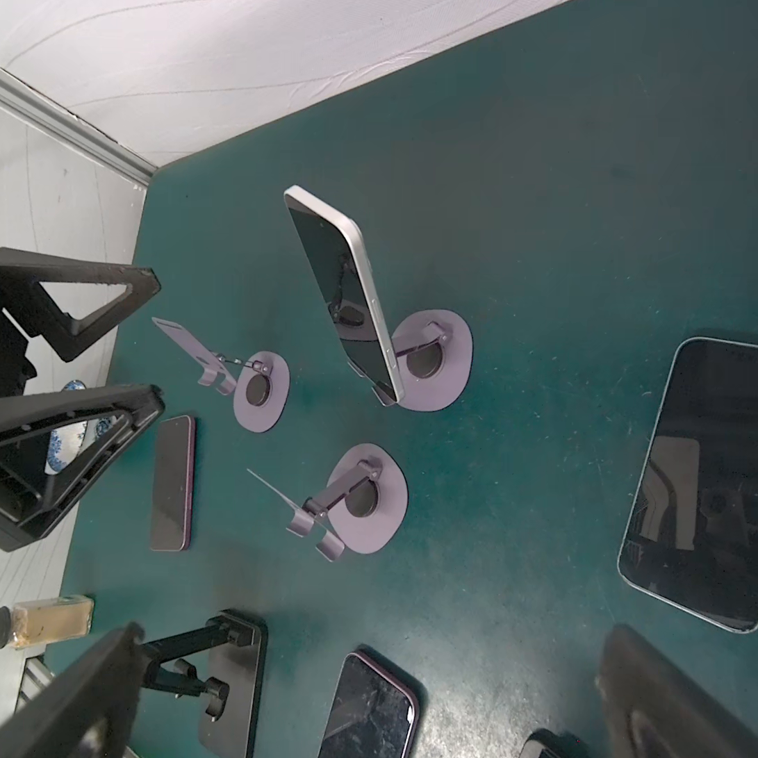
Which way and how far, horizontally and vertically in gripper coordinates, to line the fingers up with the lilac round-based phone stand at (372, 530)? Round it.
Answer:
right 1 cm, down 19 cm
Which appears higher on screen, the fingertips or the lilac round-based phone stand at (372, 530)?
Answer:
the lilac round-based phone stand at (372, 530)
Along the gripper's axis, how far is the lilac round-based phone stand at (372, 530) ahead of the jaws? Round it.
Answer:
around 25 cm
